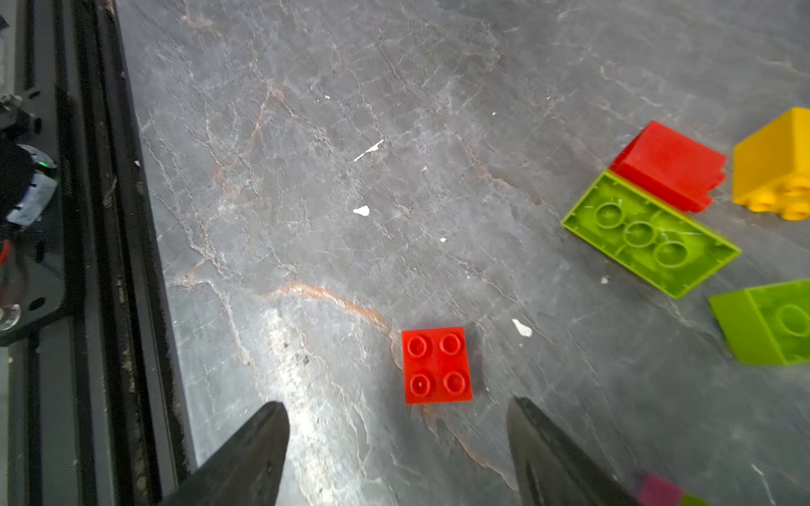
**Find which of the black rail at (87, 263) and the small red square brick at (436, 364) lies farther from the camera.**
black rail

**teleop here, will the small red square brick at (436, 364) fit between the pads at 0.02 m open?**
No.

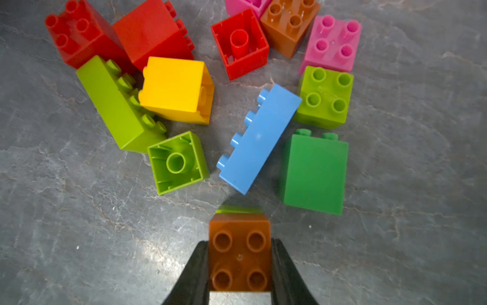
**Find which of the blue oblong brick at (259, 138) and the orange brick at (239, 264) lies farther from the camera.**
blue oblong brick

**teleop here, will the blue oblong brick at (259, 138) fit between the pads at 0.036 m open?**
Yes.

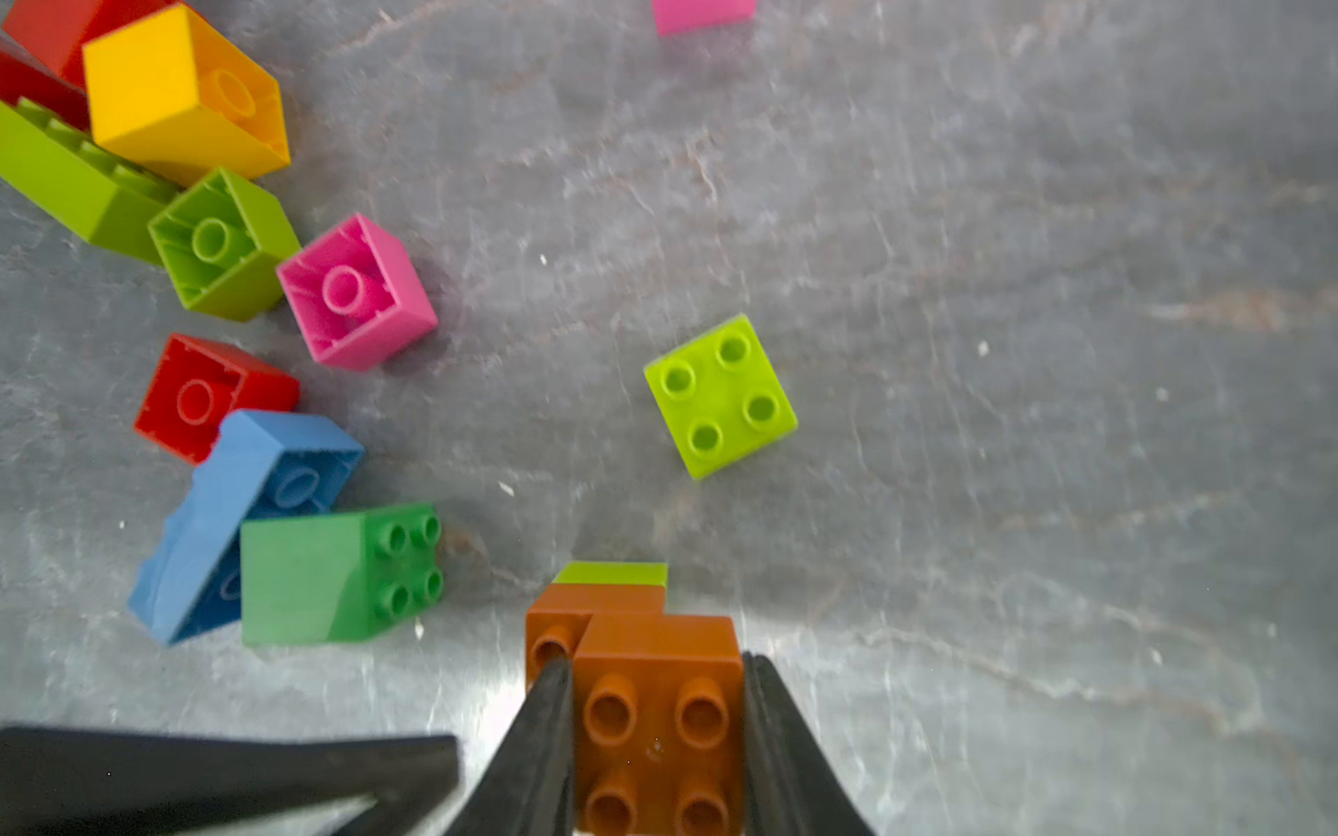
**Find which of the loose lime brick at (720, 394) and the square orange lego brick at (656, 723) lies farther from the camera.**
loose lime brick

**teleop here, will the loose lime brick at (720, 394) fit between the pads at 0.07 m open?**
Yes.

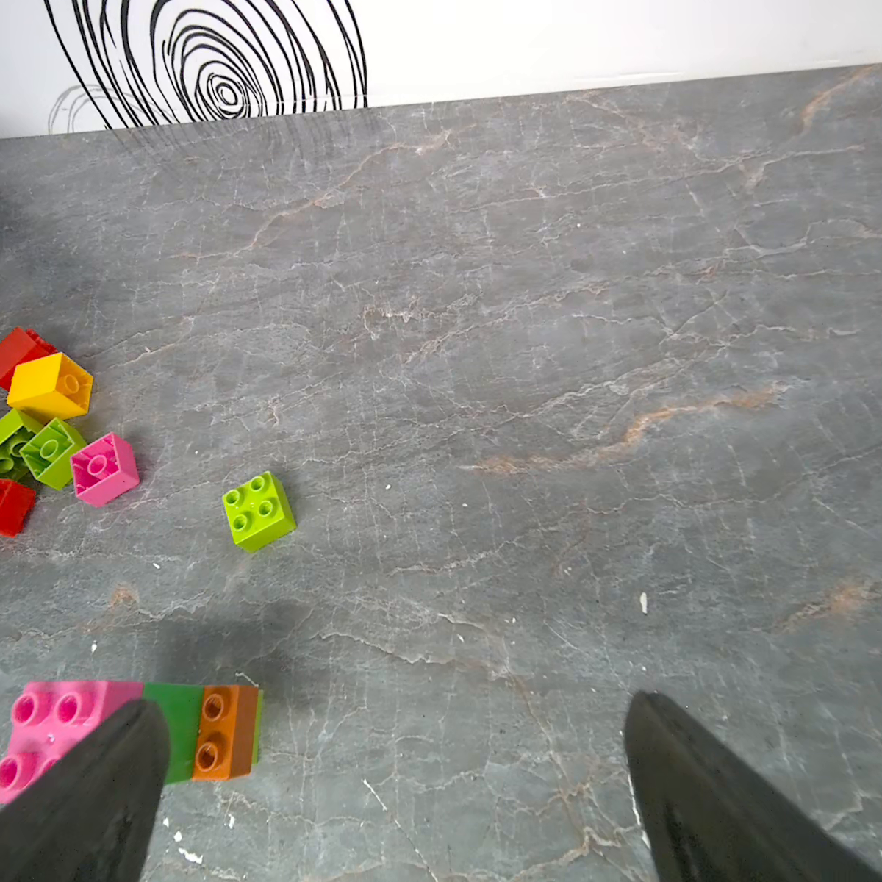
**teleop here, will the lone lime brick at (259, 509) fit between the pads at 0.06 m open?**
Yes.

